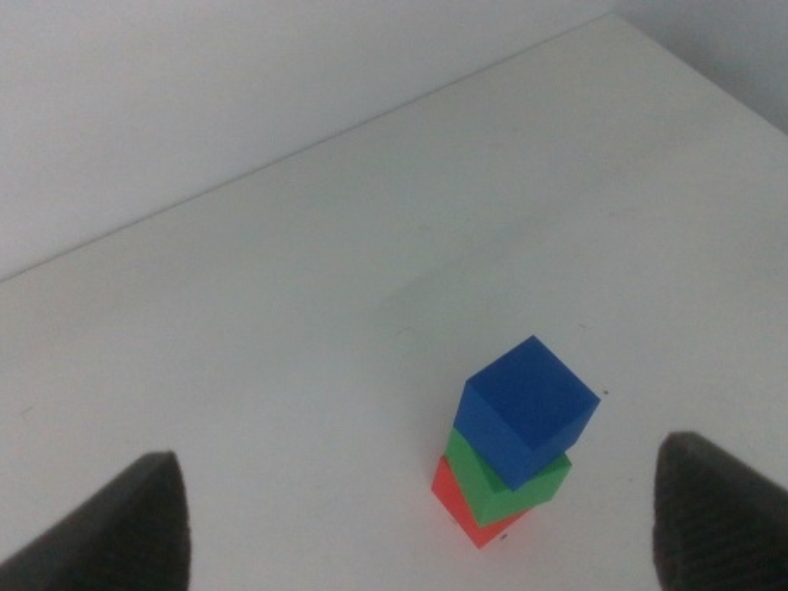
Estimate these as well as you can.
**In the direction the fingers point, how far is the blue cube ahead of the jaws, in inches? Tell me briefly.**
Roughly 9.0 in ahead of the tips.

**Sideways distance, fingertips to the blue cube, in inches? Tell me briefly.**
2.3 in to the right, more or less.

